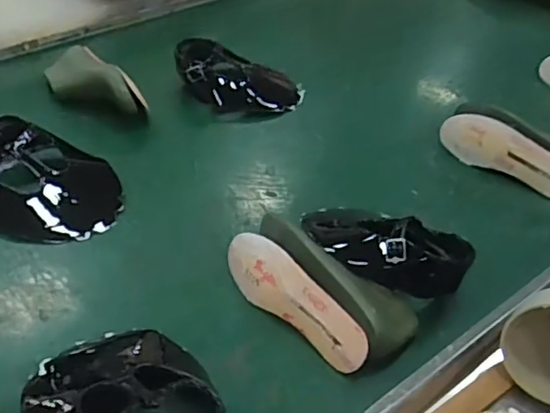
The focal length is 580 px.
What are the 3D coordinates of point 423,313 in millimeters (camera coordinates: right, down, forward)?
(155, 112, 598)

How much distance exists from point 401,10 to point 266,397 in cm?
105.2

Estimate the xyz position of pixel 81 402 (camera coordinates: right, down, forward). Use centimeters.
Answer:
(-15.1, 15.3, 45.4)

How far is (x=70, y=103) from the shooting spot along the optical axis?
891 millimetres

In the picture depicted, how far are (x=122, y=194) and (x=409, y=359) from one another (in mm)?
392

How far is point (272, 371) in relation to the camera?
536 millimetres

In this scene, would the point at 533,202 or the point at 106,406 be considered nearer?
the point at 106,406

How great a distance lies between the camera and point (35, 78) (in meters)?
0.963

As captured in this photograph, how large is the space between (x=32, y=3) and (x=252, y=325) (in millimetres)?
755

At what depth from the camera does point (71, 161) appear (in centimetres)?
71.5

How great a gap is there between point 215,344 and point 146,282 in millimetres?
108

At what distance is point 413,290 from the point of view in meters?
0.592

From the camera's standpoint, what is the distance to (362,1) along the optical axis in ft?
4.342

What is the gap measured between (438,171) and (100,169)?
44.6 centimetres

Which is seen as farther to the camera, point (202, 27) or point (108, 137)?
point (202, 27)

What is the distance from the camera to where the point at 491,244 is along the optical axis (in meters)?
0.707

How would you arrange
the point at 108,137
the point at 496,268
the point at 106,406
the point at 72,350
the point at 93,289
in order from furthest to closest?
1. the point at 108,137
2. the point at 496,268
3. the point at 93,289
4. the point at 72,350
5. the point at 106,406

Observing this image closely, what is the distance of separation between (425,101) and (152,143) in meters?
0.461

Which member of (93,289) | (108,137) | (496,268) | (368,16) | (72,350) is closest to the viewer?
(72,350)

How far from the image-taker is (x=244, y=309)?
58.7cm

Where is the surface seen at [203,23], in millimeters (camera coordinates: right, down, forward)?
(-139, -355, 1155)

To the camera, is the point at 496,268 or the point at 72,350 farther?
the point at 496,268

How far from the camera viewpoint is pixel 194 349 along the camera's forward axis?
0.551 metres
